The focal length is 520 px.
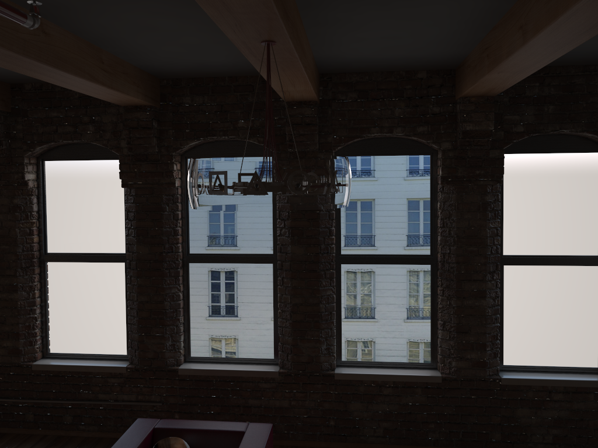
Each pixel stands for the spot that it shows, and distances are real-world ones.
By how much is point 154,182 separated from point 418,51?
262 cm

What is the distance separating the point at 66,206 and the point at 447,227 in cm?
367

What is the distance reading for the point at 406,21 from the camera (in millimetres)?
3112

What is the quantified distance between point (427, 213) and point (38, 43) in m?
3.38

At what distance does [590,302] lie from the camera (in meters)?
4.62

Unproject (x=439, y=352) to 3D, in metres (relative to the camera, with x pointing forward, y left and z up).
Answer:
(4.69, -1.27, -1.38)

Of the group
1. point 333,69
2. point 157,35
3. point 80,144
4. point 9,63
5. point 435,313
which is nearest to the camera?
point 9,63

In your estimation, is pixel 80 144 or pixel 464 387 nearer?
pixel 464 387

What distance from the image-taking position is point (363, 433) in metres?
4.70

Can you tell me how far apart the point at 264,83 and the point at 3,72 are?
2.22 m

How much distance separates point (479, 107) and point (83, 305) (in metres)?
4.15

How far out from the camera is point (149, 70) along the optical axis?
4380mm

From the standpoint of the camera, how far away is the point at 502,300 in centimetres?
469

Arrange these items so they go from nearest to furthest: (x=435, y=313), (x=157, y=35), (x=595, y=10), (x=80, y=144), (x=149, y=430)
(x=595, y=10)
(x=157, y=35)
(x=149, y=430)
(x=435, y=313)
(x=80, y=144)

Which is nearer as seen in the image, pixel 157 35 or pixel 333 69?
pixel 157 35

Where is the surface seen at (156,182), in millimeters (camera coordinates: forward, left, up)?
(4837, 1335, 161)

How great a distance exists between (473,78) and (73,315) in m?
4.29

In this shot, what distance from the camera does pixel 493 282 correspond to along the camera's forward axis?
457 cm

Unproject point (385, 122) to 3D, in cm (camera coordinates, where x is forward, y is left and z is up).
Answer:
(454, -76, 68)

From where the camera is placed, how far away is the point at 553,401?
452 centimetres

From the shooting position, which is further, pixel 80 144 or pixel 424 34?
pixel 80 144

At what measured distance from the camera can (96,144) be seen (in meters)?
5.04

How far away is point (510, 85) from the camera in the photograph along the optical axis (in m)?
3.79
